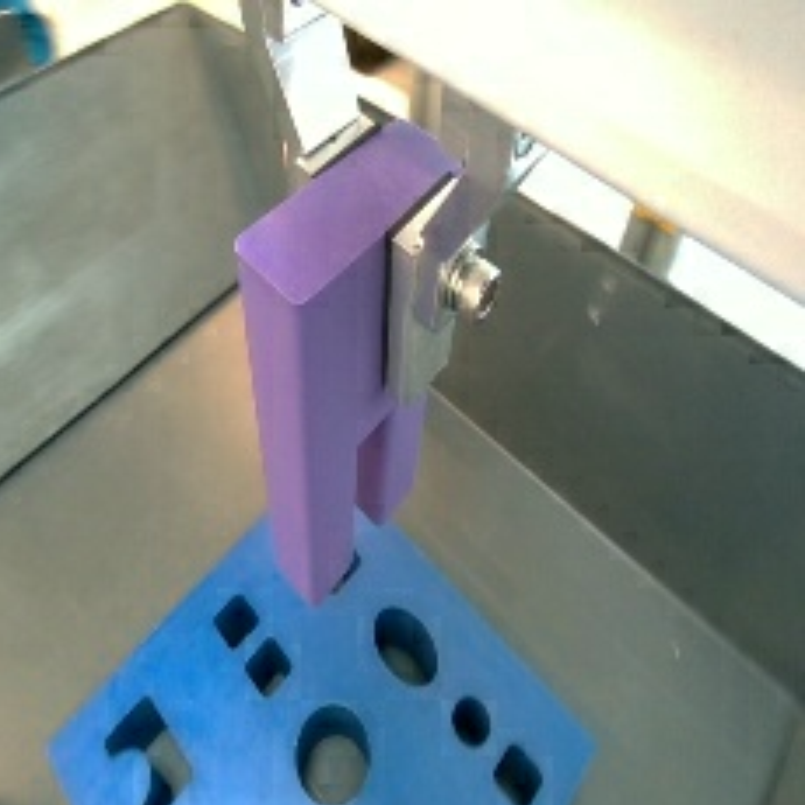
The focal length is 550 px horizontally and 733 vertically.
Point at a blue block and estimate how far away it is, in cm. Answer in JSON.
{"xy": [197, 768], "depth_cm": 31.1}
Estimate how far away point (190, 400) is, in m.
0.504
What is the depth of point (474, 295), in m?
0.113
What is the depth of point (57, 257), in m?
0.542
